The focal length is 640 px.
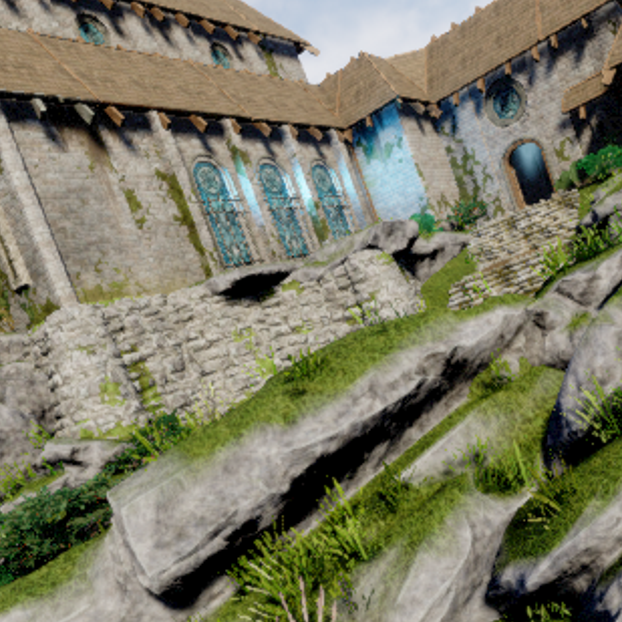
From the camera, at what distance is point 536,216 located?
76.9 feet

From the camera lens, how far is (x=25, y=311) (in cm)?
1994

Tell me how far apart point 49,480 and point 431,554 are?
432 inches

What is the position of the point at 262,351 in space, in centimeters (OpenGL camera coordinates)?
(-134, -133, -2058)

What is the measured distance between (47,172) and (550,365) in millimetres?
15246

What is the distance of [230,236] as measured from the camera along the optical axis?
77.3ft

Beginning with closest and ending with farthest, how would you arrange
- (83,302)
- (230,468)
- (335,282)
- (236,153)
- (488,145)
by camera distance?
(230,468)
(83,302)
(335,282)
(236,153)
(488,145)

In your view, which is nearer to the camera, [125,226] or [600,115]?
[125,226]

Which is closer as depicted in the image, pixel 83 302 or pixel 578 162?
pixel 83 302

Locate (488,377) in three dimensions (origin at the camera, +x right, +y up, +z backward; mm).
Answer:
(2902, -1087, -10079)

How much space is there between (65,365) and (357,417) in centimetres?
1091

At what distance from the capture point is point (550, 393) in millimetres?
9290

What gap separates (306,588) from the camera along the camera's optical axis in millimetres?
8355

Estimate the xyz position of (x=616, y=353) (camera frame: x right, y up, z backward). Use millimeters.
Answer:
(3819, -519, -7478)

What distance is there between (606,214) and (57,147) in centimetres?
1555

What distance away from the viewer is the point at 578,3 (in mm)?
25103

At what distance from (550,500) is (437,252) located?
55.9 ft

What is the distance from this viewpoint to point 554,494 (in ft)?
21.2

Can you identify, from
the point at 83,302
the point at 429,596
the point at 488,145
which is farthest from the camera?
the point at 488,145

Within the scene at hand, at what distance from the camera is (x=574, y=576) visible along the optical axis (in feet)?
20.4

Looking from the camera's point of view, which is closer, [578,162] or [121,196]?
[121,196]

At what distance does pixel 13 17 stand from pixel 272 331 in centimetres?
1339

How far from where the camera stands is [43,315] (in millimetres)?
19373
